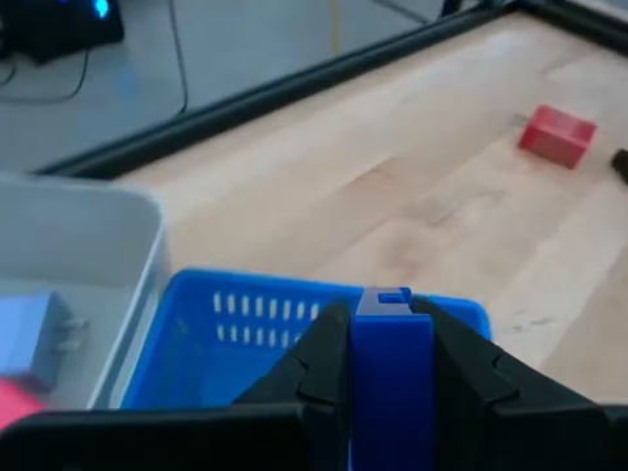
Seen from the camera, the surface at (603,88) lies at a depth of 485 mm.
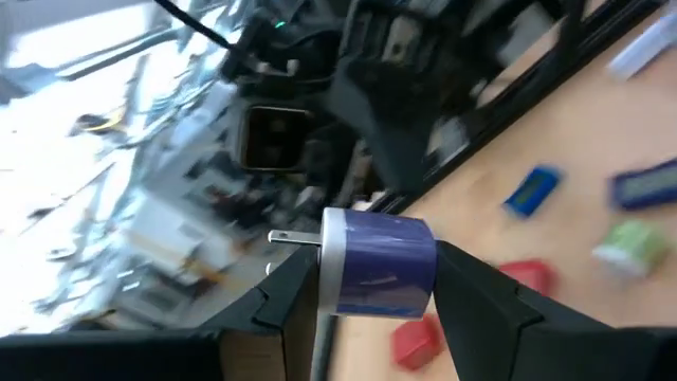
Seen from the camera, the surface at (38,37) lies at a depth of 2904 mm.
